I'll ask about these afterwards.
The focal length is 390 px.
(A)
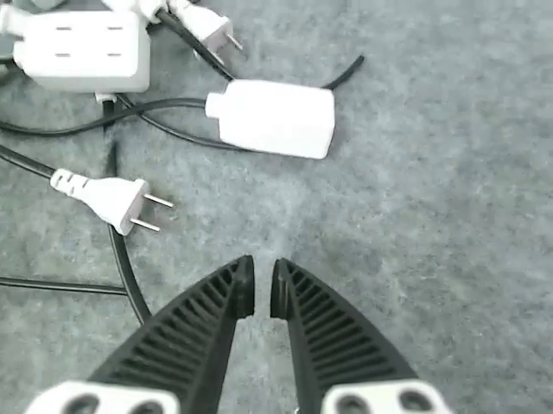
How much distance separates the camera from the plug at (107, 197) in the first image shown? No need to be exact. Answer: It's roughly 168 mm from the lens.
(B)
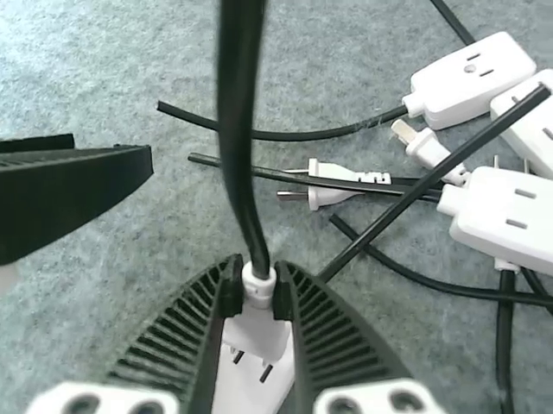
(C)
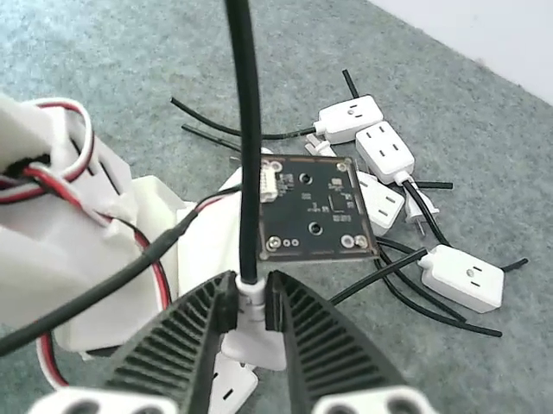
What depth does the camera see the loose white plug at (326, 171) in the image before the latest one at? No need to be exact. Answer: Roughly 186 mm from the viewpoint.
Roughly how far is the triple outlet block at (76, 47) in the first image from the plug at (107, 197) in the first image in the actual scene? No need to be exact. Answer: 66 mm
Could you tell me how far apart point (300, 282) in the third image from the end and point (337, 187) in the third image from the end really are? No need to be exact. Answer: About 78 mm apart.
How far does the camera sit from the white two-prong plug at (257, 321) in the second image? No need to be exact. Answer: Looks like 126 mm.
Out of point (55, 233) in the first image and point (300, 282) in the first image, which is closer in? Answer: That's point (300, 282) in the first image.
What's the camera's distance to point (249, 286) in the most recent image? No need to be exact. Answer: Close to 122 mm.
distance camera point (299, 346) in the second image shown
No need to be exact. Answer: It's about 91 mm away.
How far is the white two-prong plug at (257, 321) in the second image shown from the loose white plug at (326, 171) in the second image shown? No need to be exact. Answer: I get 86 mm.
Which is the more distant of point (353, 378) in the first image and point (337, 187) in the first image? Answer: Point (337, 187) in the first image is deeper.
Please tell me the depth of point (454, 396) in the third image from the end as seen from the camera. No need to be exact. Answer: 157 mm from the camera.
